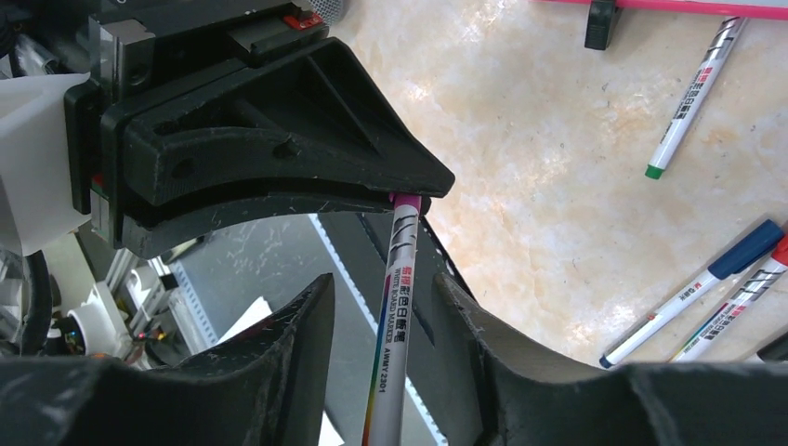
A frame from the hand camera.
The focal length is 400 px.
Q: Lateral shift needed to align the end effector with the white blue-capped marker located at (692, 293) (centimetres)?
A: 19.3 cm right
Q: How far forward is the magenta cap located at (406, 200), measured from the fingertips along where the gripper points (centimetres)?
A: 3.5 cm
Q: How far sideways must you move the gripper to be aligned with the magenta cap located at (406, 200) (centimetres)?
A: 0.9 cm right
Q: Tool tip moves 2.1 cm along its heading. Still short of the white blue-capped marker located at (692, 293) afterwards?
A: yep
